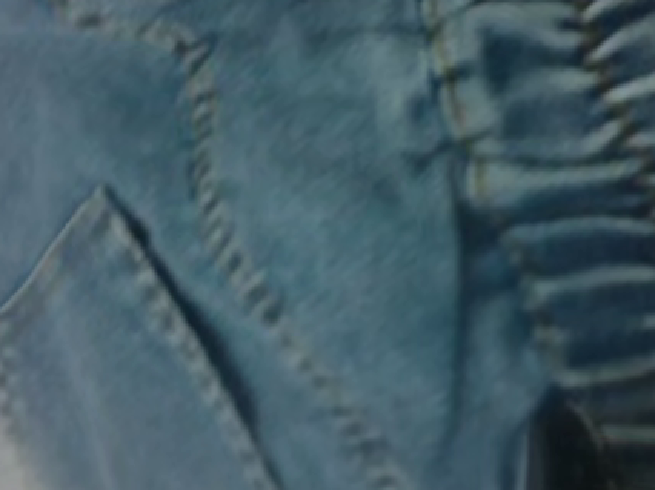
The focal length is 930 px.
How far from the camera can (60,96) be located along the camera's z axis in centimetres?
22.2

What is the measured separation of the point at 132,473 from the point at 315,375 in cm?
9.2

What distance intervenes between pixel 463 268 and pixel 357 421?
0.146 feet

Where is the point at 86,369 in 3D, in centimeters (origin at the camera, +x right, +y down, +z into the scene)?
(-6.2, 3.2, 24.7)

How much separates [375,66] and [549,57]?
0.030 m

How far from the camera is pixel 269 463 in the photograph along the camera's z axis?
0.204 metres

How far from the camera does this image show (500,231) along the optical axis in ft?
0.453

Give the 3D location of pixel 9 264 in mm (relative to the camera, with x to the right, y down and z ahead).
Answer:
(-88, 5, 264)

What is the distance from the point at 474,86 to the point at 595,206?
0.080ft

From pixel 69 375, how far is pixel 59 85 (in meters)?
0.081

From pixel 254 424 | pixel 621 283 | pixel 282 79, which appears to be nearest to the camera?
pixel 621 283

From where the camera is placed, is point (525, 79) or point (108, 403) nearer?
point (525, 79)

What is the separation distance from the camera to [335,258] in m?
0.162

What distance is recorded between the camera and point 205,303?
0.198 metres

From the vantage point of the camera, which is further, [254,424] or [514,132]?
[254,424]

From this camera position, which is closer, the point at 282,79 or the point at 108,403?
the point at 282,79

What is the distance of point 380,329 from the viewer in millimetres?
161

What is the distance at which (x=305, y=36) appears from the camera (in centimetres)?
15.8

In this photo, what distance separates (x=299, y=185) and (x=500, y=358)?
0.046 meters

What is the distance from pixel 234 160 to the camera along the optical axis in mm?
175

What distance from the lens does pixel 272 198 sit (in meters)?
0.169

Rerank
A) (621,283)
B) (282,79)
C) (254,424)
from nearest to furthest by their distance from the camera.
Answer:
(621,283), (282,79), (254,424)

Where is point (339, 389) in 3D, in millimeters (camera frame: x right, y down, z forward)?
(2, 27, 175)
